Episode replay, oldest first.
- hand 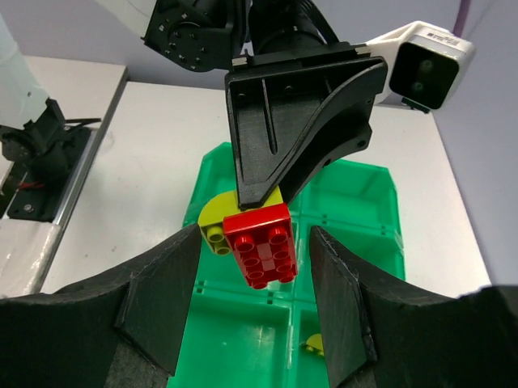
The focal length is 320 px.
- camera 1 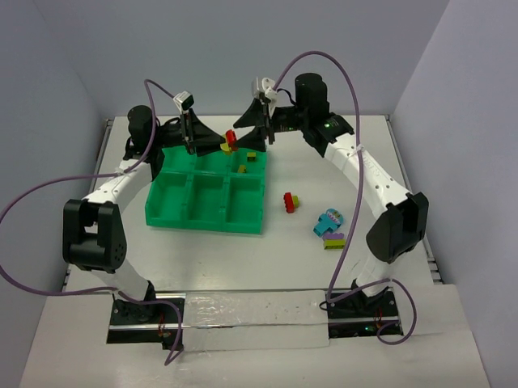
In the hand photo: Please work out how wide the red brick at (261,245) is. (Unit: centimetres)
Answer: roughly 3.1cm
